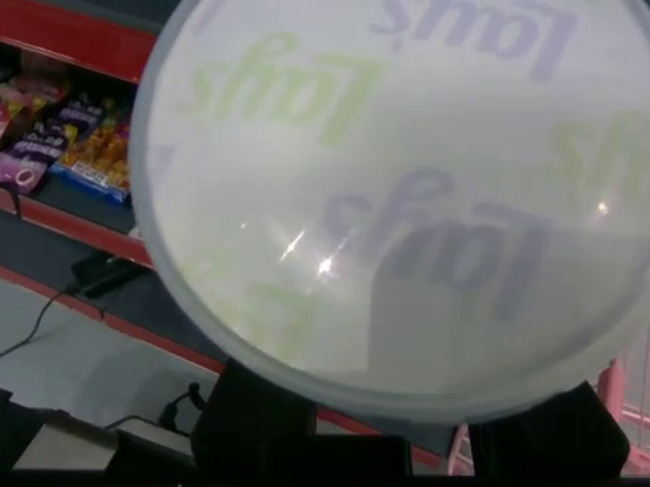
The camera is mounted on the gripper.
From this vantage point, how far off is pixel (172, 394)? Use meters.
1.109
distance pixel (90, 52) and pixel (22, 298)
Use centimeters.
111.2
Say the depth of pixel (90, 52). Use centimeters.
36.4
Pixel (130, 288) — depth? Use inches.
44.8
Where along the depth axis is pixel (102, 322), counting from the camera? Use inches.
44.8
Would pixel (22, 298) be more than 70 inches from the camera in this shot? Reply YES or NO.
NO
